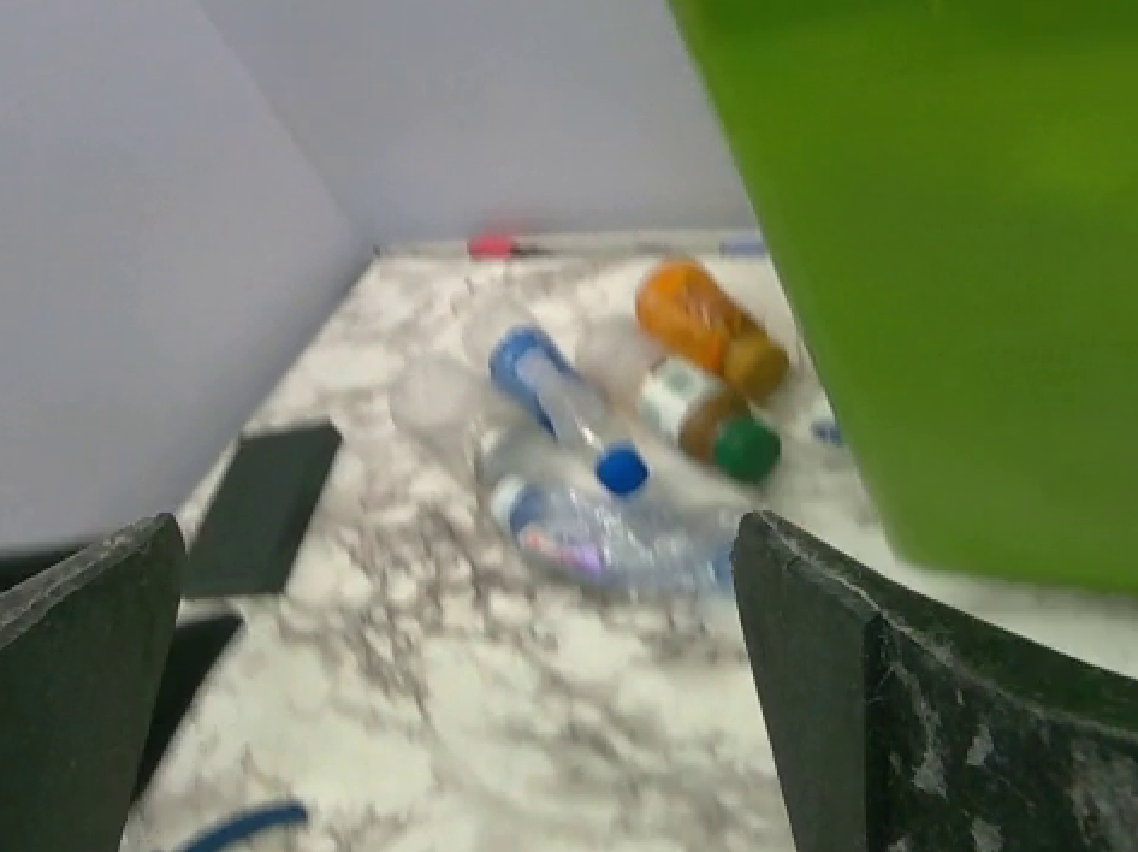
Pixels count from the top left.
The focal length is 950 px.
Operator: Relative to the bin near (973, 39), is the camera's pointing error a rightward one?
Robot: no
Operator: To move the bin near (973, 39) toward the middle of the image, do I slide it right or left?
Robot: left
